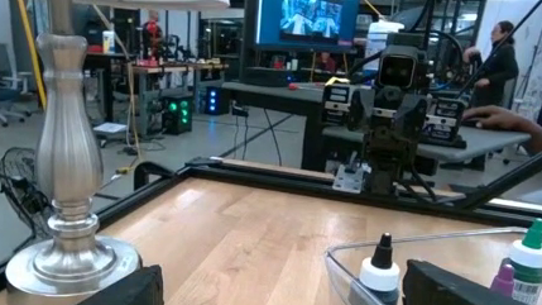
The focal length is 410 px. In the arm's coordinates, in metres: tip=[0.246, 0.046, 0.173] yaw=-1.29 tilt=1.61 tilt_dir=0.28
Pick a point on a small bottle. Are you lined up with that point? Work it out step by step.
Small bottle: pixel (526, 255)
Spot straight below the gripper: below the picture
Offset right in the picture ~ 0.211 m
Offset up in the picture ~ 0.183 m
Picture right, in the arm's axes = (cos(yaw), sin(yaw)) = (cos(-1.29), sin(-1.29)) = (0.277, -0.961)
Picture up, in the arm's axes = (-sin(yaw), cos(yaw)) = (0.961, 0.277)
Move = offset right * picture right + offset up * picture up = 0.211 * (0.277, -0.961) + 0.183 * (0.961, 0.277) = (0.234, -0.152) m
Goal = tip + move = (0.246, 0.046) + (0.234, -0.152) = (0.480, -0.106) m
Distance to move = sqrt(0.234**2 + (-0.152)**2) = 0.279 m
Lined up (within 0.02 m)? 0.279 >= 0.02, so no
